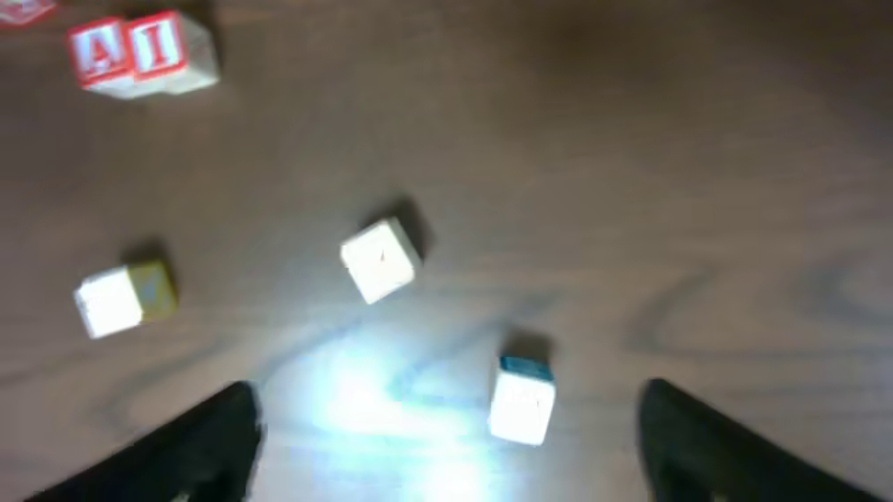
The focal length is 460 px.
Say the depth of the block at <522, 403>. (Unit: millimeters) 234 millimeters
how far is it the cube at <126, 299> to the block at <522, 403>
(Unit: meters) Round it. 0.22 meters
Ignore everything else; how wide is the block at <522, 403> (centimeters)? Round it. 3 centimeters
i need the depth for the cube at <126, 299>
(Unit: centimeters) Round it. 25 centimeters
